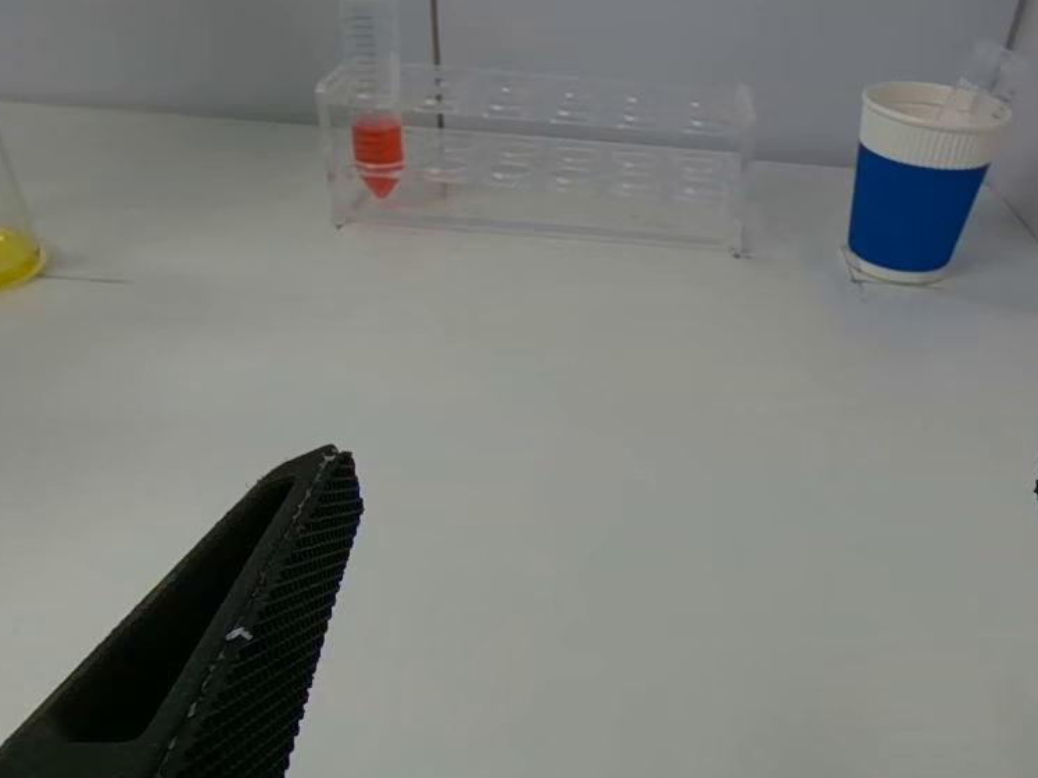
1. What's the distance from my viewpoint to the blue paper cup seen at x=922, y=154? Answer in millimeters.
456 millimeters
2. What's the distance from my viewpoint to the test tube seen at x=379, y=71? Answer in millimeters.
531 millimeters
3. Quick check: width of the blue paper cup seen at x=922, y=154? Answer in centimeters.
6.3 centimeters
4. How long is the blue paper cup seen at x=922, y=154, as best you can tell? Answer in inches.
4.3 inches
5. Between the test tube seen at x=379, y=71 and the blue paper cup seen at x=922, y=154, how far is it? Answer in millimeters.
315 millimeters
